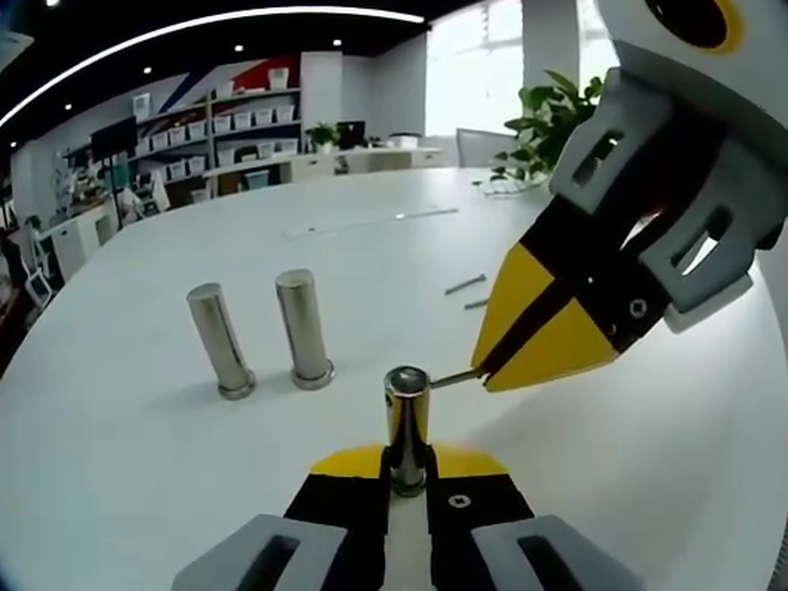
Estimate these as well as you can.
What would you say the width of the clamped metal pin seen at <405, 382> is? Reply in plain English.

The width of the clamped metal pin seen at <405, 382> is 1.3 centimetres.

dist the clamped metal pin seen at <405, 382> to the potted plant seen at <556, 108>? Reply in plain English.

The straight-line distance between the clamped metal pin seen at <405, 382> and the potted plant seen at <556, 108> is 84.4 centimetres.

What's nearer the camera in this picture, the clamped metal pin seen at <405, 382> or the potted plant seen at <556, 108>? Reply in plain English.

Comparing how far the clamped metal pin seen at <405, 382> and the potted plant seen at <556, 108> are from the camera, the nearer is the clamped metal pin.

